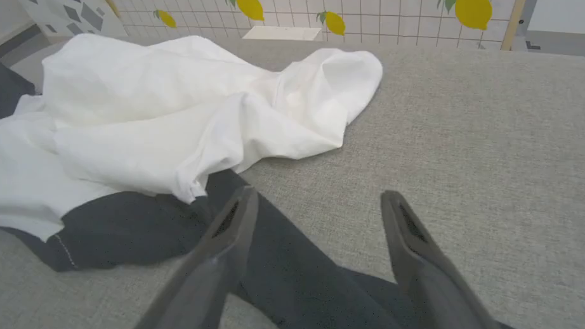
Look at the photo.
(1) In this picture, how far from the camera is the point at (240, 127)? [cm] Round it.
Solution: 21 cm.
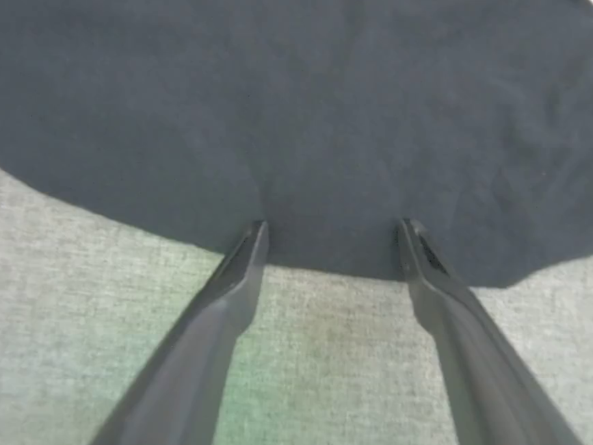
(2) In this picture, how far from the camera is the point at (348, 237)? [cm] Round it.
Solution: 11 cm.
